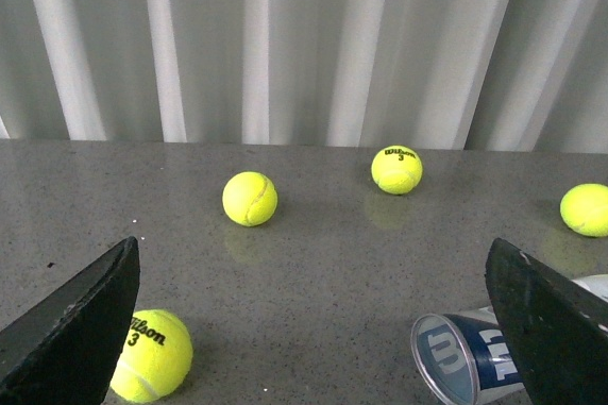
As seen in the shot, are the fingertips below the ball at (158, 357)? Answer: No.
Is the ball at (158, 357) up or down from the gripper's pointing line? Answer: Move down.
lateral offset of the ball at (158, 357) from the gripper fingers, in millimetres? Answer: 91 millimetres left, roughly.
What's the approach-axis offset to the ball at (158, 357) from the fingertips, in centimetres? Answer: Estimated 12.2 centimetres.
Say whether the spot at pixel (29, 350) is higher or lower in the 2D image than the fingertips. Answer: In the 2D image, the spot at pixel (29, 350) appears lower than the fingertips.
